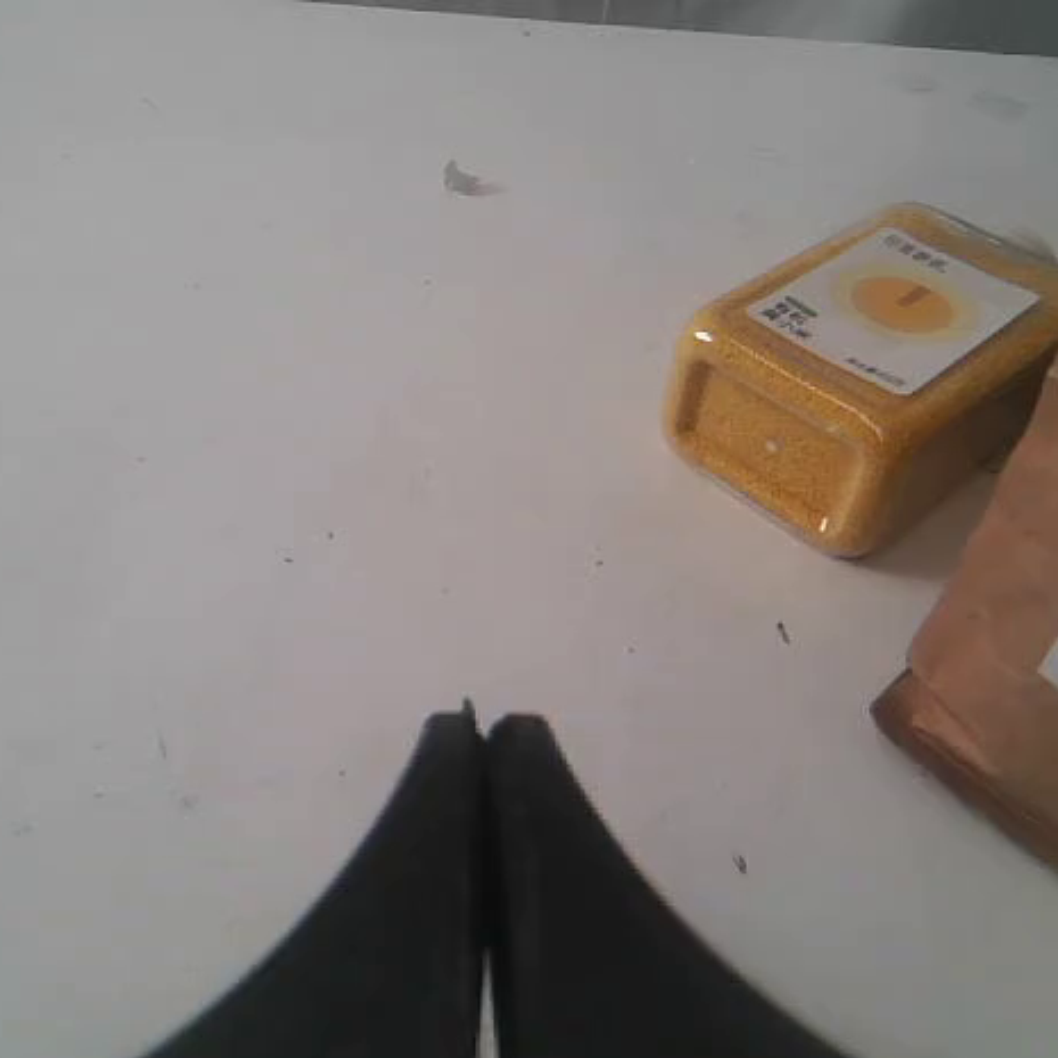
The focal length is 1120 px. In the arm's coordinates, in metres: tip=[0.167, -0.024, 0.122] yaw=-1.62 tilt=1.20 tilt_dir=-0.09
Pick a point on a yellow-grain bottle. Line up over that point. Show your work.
Yellow-grain bottle: pixel (863, 362)
Spot straight below the gripper: below the image
Error right in the image ≈ 0.122 m
Error up in the image ≈ 0.206 m
Image right, in the arm's axes = (cos(yaw), sin(yaw)) = (cos(-1.62), sin(-1.62)) = (-0.049, -0.999)
Image up, in the arm's axes = (-sin(yaw), cos(yaw)) = (0.999, -0.049)
Move = error right · image right + error up · image up = 0.122 · (-0.049, -0.999) + 0.206 · (0.999, -0.049) = (0.200, -0.132) m
New position = tip + move = (0.167, -0.024) + (0.200, -0.132) = (0.367, -0.156) m
Length of the move = √(0.200² + (-0.132)²) = 0.240 m
Lined up before the move (within 0.02 m)? 0.240 ≥ 0.02, so no
